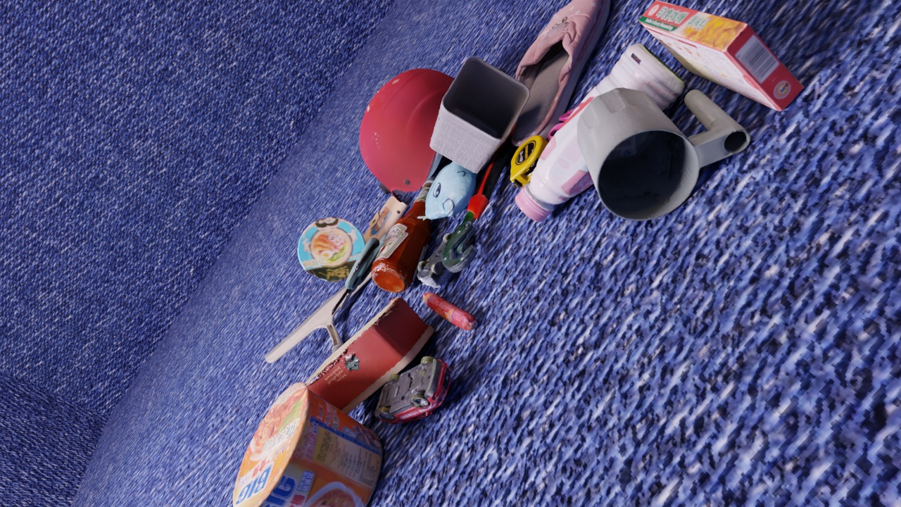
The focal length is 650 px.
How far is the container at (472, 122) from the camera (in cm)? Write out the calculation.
Endpoints: (502, 71), (450, 160)
Physical size ≈ 13.2 cm
Size in the image = √((502 - 450)² + (160 - 71)²) = 103 px
Distance from the camera = focal length · physical size / size in the image = 650 · 13.2 / 103 = 83.3 cm
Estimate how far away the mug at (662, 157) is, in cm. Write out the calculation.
Endpoints: (577, 143), (750, 143)
Physical size ≈ 15.0 cm
Size in the image = 750 - 577 = 173 px
Distance from the camera = focal length · physical size / size in the image = 650 · 15.0 / 173 = 56.4 cm
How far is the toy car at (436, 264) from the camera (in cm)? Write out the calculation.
Endpoints: (471, 244), (430, 287)
Physical size ≈ 7.5 cm
Size in the image = √((471 - 430)² + (287 - 244)²) = 59 px
Distance from the camera = focal length · physical size / size in the image = 650 · 7.5 / 59 = 82.6 cm
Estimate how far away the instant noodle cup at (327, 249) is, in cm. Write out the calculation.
Endpoints: (344, 219), (312, 275)
Physical size ≈ 11.1 cm
Size in the image = √((344 - 312)² + (275 - 219)²) = 64 px
Distance from the camera = focal length · physical size / size in the image = 650 · 11.1 / 64 = 112.7 cm
